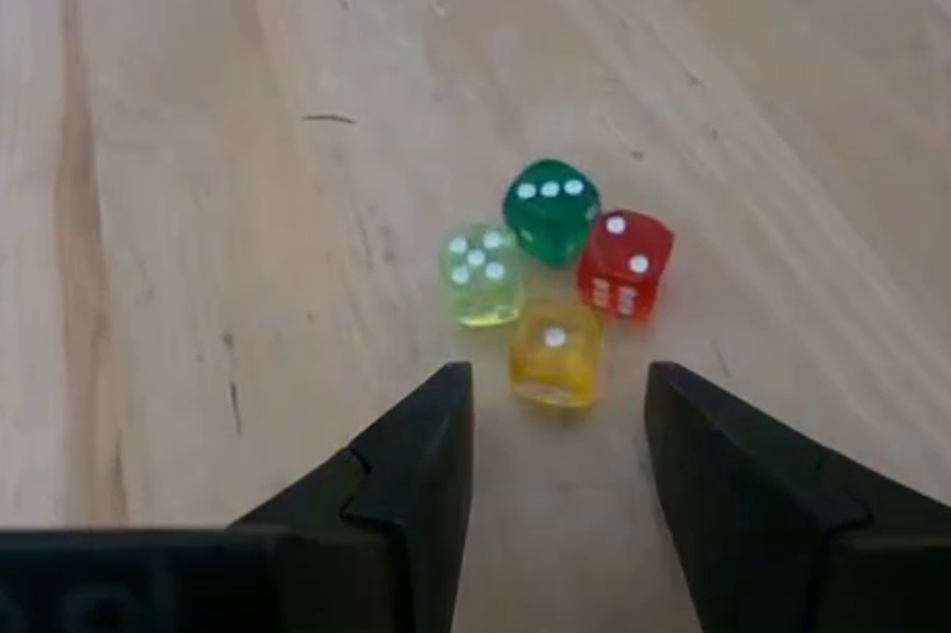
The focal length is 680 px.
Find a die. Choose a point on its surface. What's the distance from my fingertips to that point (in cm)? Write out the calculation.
Where the fingertips would meet: at (561, 393), depth: about 10.9 cm
Die: at (553, 200), depth: about 11.8 cm
Forward = object depth - fingertip depth = 11.8 - 10.9 = 0.9 cm
Right of the fingertips: about 0.0 cm
Down from the fingertips: about -3.2 cm
Total distance = sqrt(forward^2 + right^2 + down^2) = sqrt(0.9^2 + 0.0^2 + (-3.2)^2) = 3.3 cm
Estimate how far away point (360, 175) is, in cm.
14.6
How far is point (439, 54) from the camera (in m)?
0.160
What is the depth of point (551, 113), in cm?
14.7
